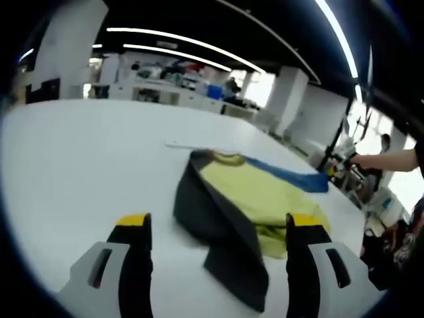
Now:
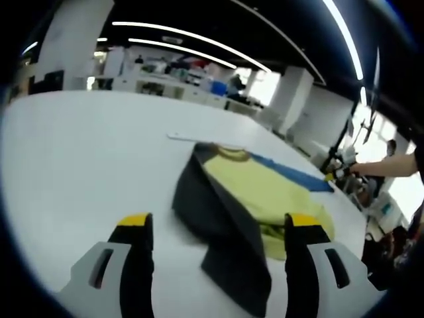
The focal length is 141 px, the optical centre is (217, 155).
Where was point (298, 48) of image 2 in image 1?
[292, 48]
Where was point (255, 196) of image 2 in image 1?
[251, 199]
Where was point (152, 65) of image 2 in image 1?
[147, 70]
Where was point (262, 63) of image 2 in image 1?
[257, 65]
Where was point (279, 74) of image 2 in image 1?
[274, 75]
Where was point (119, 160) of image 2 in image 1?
[120, 170]
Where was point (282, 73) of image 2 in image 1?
[277, 74]
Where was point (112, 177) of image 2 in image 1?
[114, 187]
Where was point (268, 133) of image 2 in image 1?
[264, 136]
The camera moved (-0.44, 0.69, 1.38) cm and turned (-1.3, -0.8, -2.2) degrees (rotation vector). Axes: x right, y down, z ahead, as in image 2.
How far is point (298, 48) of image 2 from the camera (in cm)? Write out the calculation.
Match in image 1: (292, 48)
Lens distortion: too large to triangulate
Depth ~ 219.9 cm
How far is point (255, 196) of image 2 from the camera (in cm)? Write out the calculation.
Match in image 1: (251, 199)
Lens distortion: small
Corrected for the turn = (251, 199) rotated by (1.3, 0.8, 2.2) degrees = (251, 197)
Parallax in x = 251 - 255 = -4 px, too small to triangulate
Depth ~ 26.7 cm
